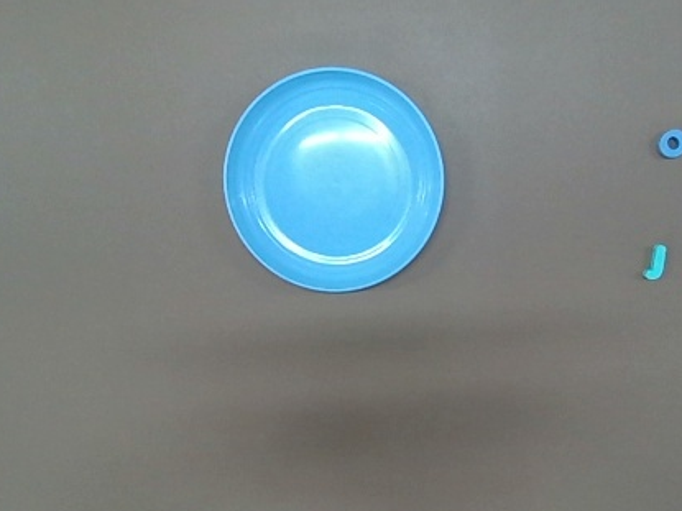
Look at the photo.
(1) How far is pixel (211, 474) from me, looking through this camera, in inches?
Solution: 25.2 inches
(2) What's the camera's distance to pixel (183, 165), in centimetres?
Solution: 61.0 centimetres
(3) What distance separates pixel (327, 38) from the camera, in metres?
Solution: 0.586 metres
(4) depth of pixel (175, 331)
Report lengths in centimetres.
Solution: 62.8 centimetres
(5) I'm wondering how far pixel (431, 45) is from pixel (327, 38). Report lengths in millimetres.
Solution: 93 millimetres
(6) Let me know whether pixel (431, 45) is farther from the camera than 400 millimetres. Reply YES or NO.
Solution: YES
